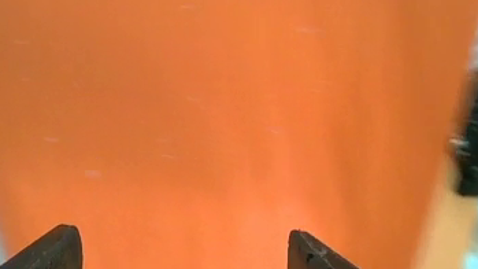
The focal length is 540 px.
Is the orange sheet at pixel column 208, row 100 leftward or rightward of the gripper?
Right.
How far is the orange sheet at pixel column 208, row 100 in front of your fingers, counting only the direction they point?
~15.4 cm.
